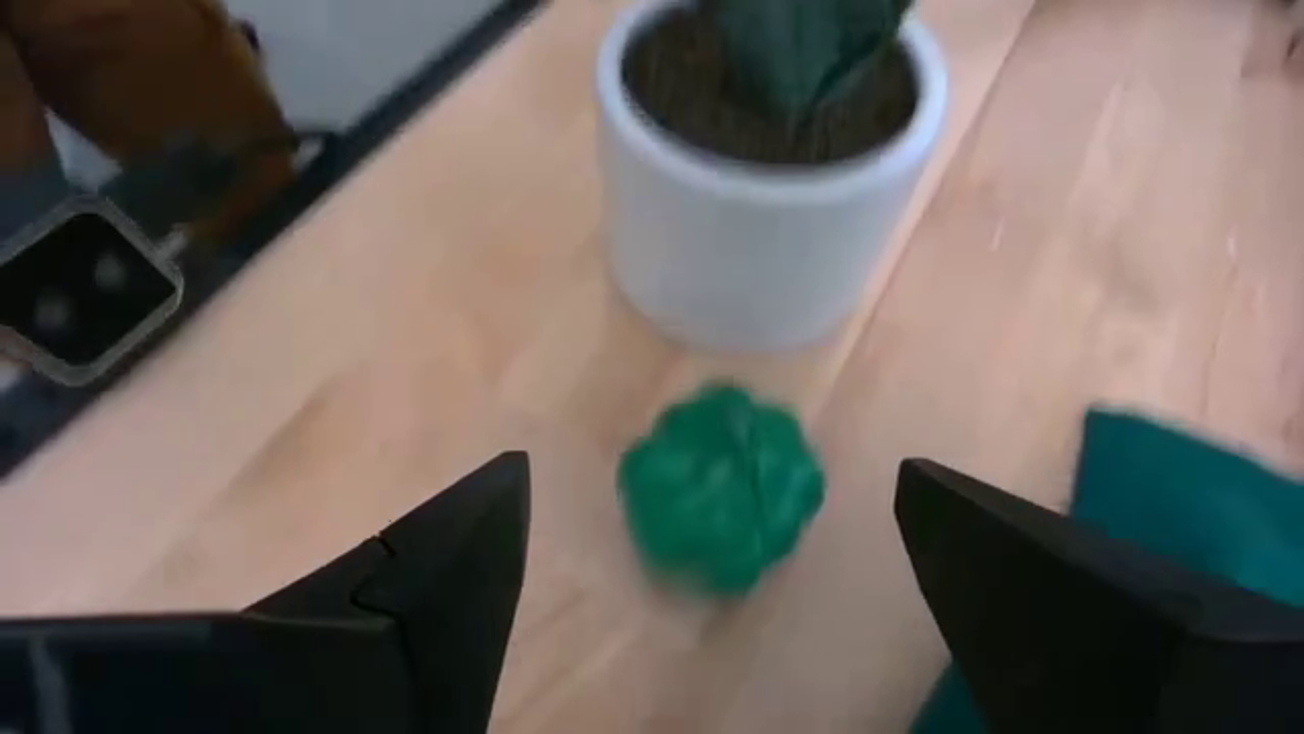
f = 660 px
- Does the dark green pepper have a width larger than 2 centimetres?
- yes
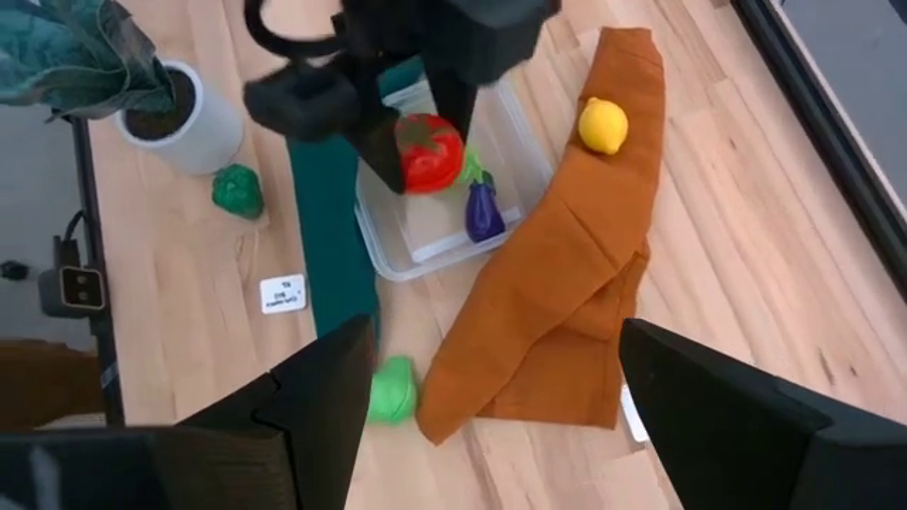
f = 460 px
- Does the yellow lemon have a width larger than 9.7 centimetres?
- no
